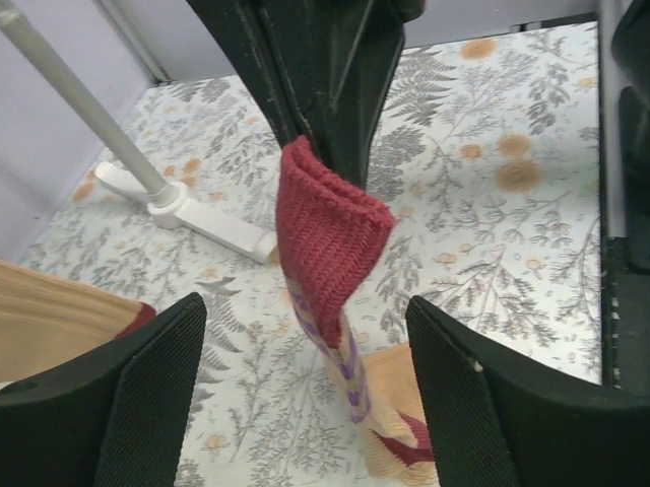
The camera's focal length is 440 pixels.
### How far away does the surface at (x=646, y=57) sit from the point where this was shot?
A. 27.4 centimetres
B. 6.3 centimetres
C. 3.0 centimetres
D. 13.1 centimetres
A

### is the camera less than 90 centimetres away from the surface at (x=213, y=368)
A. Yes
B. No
A

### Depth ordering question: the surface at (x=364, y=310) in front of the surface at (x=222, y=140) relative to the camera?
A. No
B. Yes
B

